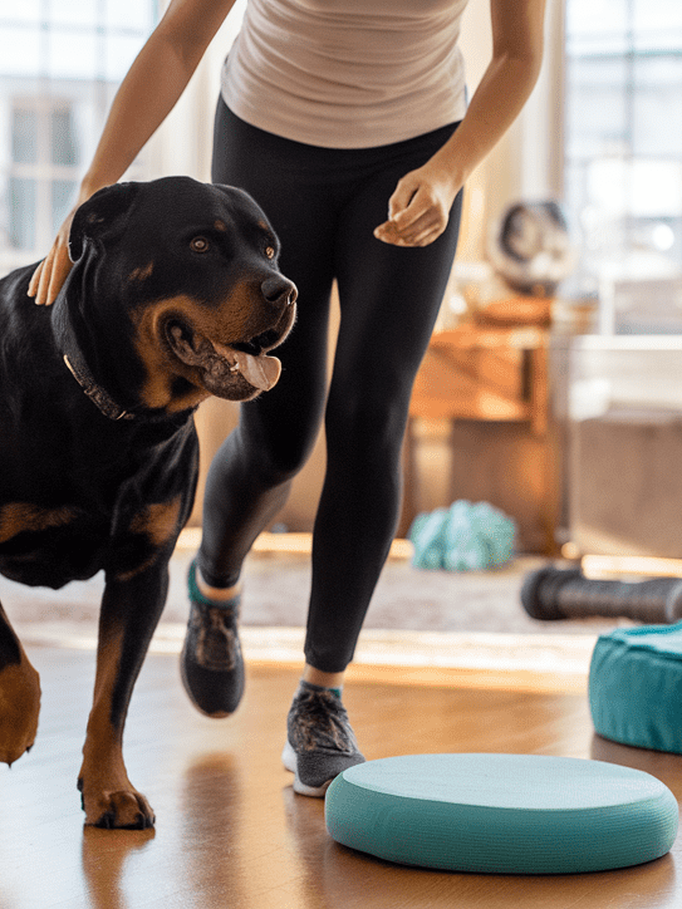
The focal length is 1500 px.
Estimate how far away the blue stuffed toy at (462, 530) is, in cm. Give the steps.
Edge pixels: (409, 534), (517, 534)
True size: about 37.1 cm
Apparent size = 517 - 409 = 108 px
Depth = focal length * true size / apparent size = 1500 * 37.1 / 108 = 515.3 cm
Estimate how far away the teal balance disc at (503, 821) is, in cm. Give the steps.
Edge pixels: (324, 812), (678, 812)
True size: about 36.5 cm
Apparent size = 678 - 324 = 354 px
Depth = focal length * true size / apparent size = 1500 * 36.5 / 354 = 154.7 cm
